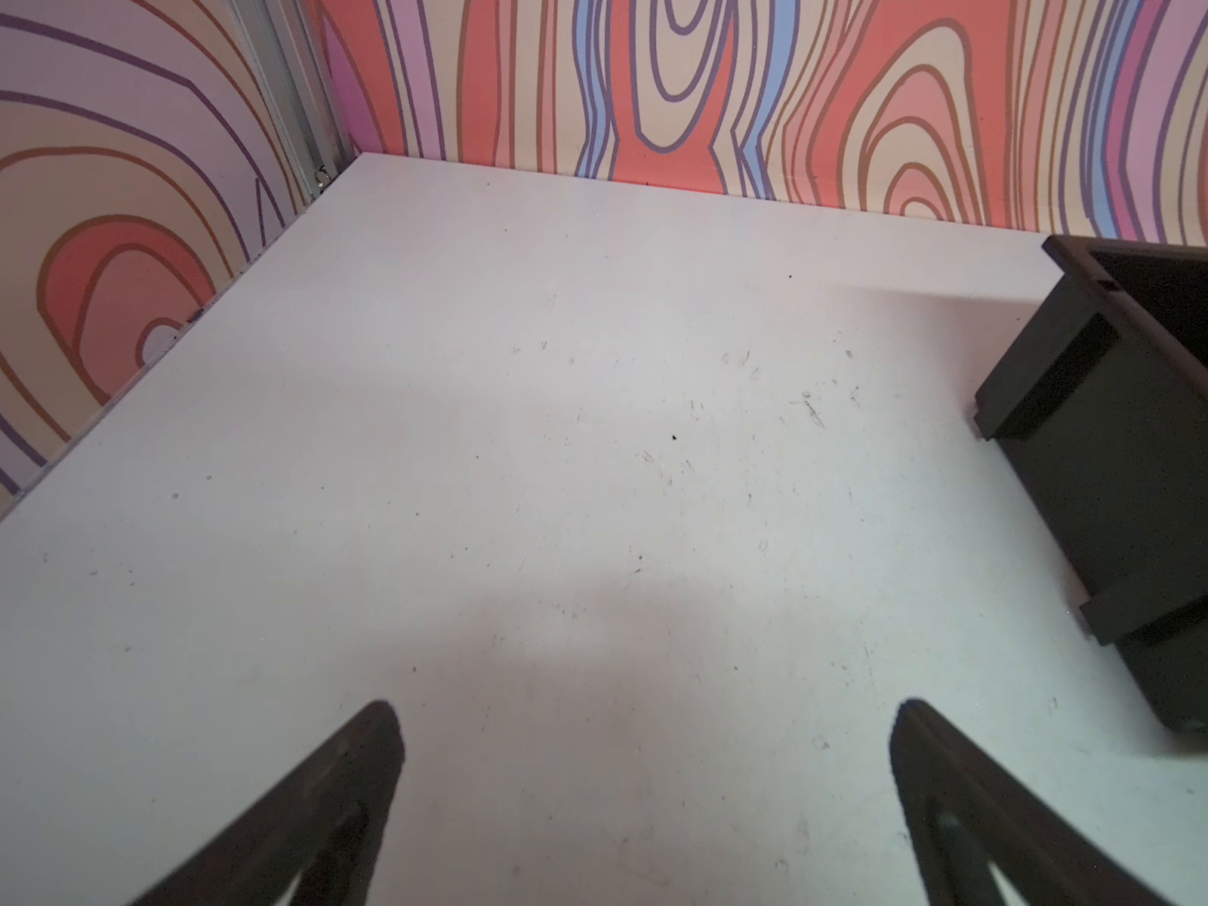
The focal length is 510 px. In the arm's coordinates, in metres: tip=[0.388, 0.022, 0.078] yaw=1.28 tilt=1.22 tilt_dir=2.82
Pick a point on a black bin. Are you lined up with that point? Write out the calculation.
Black bin: at (1172, 401)
Going straight down, the gripper lands at: (620, 813)
Error right in the image: about 0.172 m
Error up in the image: about 0.093 m
Image right, in the arm's axes = (cos(yaw), sin(yaw)) = (cos(1.28), sin(1.28)) = (0.287, 0.958)
Image up, in the arm's axes = (-sin(yaw), cos(yaw)) = (-0.958, 0.287)
Move = error right * image right + error up * image up = 0.172 * (0.287, 0.958) + 0.093 * (-0.958, 0.287) = (-0.040, 0.191) m
Target = tip + move = (0.388, 0.022) + (-0.040, 0.191) = (0.348, 0.213) m
Distance to move = sqrt((-0.040)^2 + 0.191^2) = 0.195 m
Lined up (within 0.02 m)? 0.195 >= 0.02, so no
